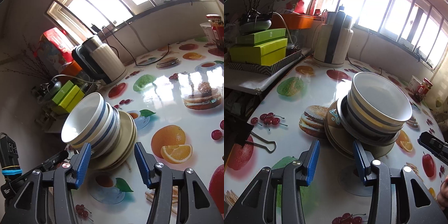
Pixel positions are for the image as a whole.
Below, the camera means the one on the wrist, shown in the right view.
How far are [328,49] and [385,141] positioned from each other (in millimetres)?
319

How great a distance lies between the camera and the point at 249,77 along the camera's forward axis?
26.2 centimetres

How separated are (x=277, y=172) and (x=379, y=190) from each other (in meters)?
0.07

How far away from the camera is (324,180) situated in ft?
0.47

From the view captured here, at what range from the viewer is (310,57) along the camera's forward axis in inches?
17.90

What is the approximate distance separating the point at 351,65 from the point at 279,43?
355 millimetres

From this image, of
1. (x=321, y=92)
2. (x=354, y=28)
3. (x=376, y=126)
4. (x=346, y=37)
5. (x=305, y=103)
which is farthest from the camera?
(x=354, y=28)

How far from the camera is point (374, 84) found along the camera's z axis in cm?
19.0

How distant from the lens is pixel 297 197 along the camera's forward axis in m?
0.04

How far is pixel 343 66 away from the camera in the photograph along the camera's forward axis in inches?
17.69

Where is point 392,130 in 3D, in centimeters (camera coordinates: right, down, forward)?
(8.0, 2.5, 13.2)

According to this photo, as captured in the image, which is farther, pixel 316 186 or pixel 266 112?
pixel 266 112

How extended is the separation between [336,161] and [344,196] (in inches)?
2.54

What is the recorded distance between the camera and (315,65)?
390mm

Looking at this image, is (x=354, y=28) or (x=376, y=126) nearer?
(x=376, y=126)

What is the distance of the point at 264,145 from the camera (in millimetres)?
150

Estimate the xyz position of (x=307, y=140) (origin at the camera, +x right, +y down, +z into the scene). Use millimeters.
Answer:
(-51, 51, 183)
